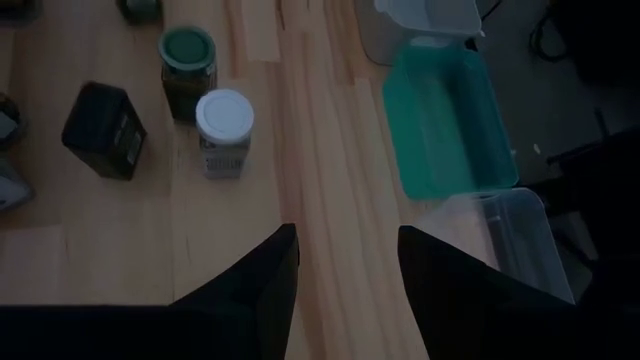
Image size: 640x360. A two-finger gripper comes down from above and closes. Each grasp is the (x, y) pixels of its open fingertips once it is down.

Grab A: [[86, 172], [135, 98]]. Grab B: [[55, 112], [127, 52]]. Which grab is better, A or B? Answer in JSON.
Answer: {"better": "A", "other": "slips"}

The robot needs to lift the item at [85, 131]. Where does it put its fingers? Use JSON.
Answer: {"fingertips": [[55, 113], [154, 148]]}

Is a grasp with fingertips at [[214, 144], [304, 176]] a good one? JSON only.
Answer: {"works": false, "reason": "finger_hits_object"}

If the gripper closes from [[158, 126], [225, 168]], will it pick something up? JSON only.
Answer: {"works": false, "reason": "slips"}

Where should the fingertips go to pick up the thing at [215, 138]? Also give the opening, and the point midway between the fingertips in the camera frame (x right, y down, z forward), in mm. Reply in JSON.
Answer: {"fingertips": [[185, 125], [262, 134]], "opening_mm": 65, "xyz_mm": [-84, -45, 283]}

